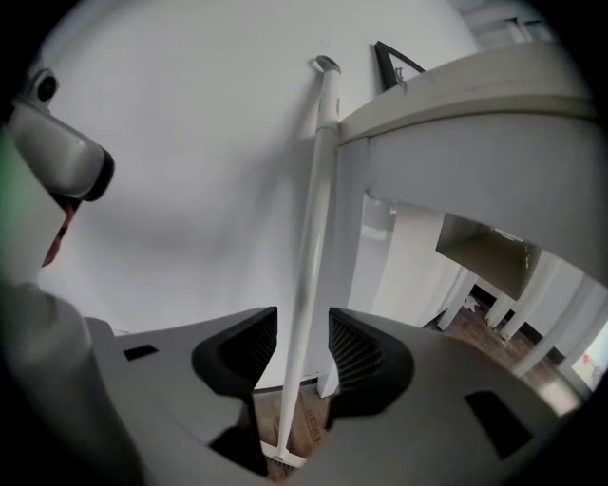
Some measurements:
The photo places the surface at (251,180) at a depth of 6.5 in.
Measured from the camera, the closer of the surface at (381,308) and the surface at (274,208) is the surface at (274,208).
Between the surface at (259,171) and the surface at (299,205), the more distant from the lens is the surface at (299,205).
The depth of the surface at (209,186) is 6.0 in.
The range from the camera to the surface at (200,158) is 5.4 in.
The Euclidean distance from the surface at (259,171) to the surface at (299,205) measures 2.7 in.
